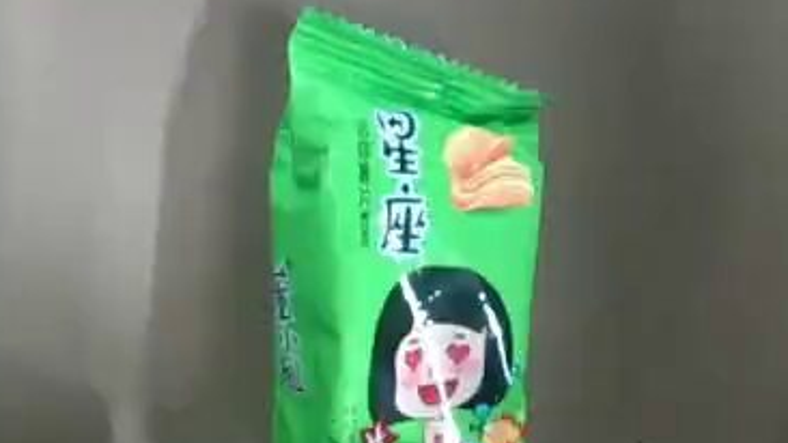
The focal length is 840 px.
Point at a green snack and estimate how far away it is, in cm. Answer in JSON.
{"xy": [405, 175], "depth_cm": 14.1}
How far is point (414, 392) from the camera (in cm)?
14.3
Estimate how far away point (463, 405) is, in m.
0.148
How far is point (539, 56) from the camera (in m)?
0.205
